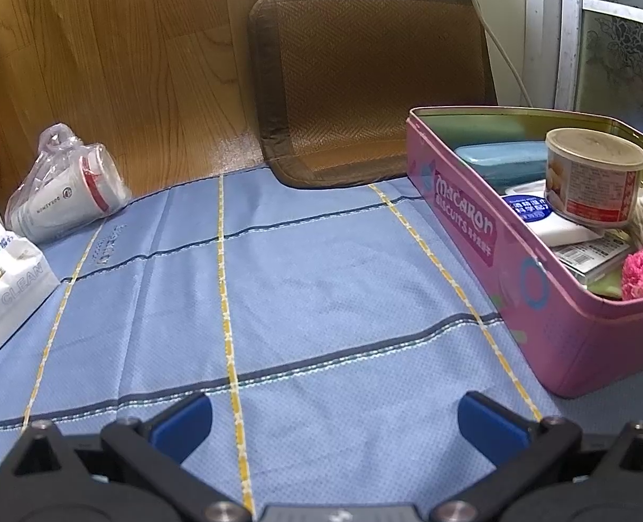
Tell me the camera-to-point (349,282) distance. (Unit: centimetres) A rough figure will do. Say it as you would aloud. twenty-eight centimetres
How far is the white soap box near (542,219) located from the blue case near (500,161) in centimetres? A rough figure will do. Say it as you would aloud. ten centimetres
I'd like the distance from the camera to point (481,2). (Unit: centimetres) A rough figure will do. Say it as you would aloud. fifty-three centimetres
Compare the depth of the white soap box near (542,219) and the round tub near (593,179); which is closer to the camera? the round tub
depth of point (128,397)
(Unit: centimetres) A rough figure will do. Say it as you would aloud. twenty-one centimetres
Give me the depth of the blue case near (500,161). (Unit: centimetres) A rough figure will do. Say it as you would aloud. thirty-four centimetres
